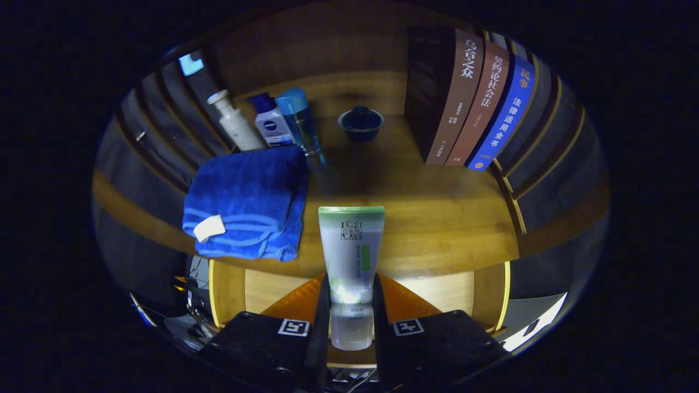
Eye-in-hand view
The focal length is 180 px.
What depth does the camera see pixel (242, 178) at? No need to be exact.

~21 cm

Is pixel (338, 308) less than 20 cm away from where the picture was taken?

yep

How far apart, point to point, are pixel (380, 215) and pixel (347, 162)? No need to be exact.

~21 cm

